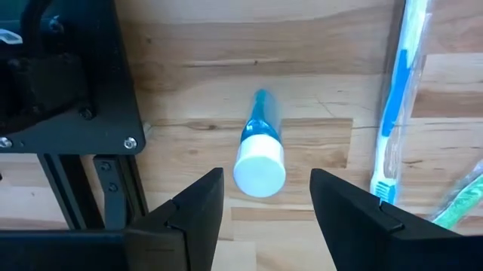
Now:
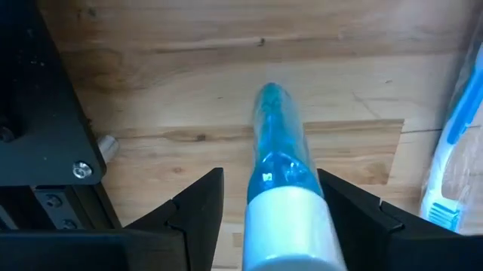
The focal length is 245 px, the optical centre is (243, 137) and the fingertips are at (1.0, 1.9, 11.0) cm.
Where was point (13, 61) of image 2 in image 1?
[102, 67]
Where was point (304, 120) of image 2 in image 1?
[283, 117]
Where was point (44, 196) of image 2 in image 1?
[99, 162]
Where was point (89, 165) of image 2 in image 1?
[135, 140]
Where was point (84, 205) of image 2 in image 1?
[124, 173]
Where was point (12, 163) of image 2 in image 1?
[84, 136]
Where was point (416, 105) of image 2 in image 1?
[360, 108]
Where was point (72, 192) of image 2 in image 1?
[118, 162]
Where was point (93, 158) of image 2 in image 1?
[139, 135]
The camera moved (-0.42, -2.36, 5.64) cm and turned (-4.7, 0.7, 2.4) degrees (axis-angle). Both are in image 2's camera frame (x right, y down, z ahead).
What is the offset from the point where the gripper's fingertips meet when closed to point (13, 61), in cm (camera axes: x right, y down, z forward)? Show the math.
Match in image 1: (102, 67)
Lens distortion: small
With the camera's turn undone = (102, 67) rotated by (4.7, -0.7, -2.4) degrees = (91, 50)
Disparity in x = 91 − 13 = 78 px
Pixels from centre = 91 − 243 = -152 px
Depth = (focal length × move right − pixels from centre × move ahead) / disparity = (245 × (-0.42) − (-152) × 5.64) / 78 = (-102.9 − (-857.28)) / 78 = 754.38 / 78 = 9.7 cm
Right of the camera = (x − centre x) × depth / focal length = (13 − 243) × 9.7 / 245 = -9.1 cm
Down from the camera = (y − centre y) × depth / focal length = (61 − 137) × 9.7 / 245 = -3.0 cm
From the fingertips = (right, down, depth) − fingertips = (-9.1, -3.0, 9.7) − (1.0, 1.9, 11.0) = (-10.1, -4.9, -1.3) cm
Is that point where the fingertips would close? no
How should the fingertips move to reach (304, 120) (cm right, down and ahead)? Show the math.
Match in image 1: (283, 117)
Lens distortion: small
With the camera's turn undone = (283, 117) rotated by (4.7, -0.7, -2.4) degrees = (279, 95)
Disparity in x = 279 − 304 = -25 px
Pixels from centre = 279 − 243 = 36 px
Depth = (focal length × move right − pixels from centre × move ahead) / disparity = (245 × (-0.42) − 36 × 5.64) / (-25) = (-102.9 − 203.04) / (-25) = -305.94 / (-25) = 12.2 cm
Right of the camera = (x − centre x) × depth / focal length = (304 − 243) × 12.2 / 245 = 3.0 cm
Down from the camera = (y − centre y) × depth / focal length = (120 − 137) × 12.2 / 245 = -0.8 cm
From the fingertips = (right, down, depth) − fingertips = (3.0, -0.8, 12.2) − (1.0, 1.9, 11.0) = (2.0, -2.7, 1.2) cm
Is that point where the fingertips would close? no
